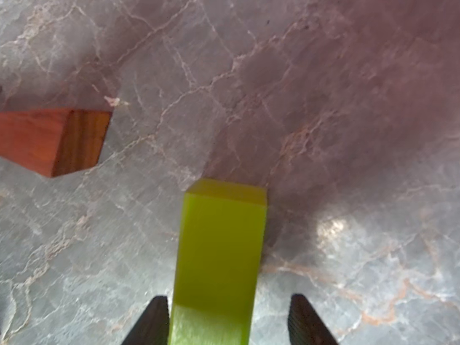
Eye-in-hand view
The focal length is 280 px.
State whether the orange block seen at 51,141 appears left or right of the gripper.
left
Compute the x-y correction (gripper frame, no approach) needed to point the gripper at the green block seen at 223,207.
0.2 cm left, then 2.7 cm up
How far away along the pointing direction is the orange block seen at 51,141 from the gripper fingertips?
3.2 cm
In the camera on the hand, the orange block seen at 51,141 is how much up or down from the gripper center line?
4.5 cm up
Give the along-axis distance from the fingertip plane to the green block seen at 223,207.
1.9 cm
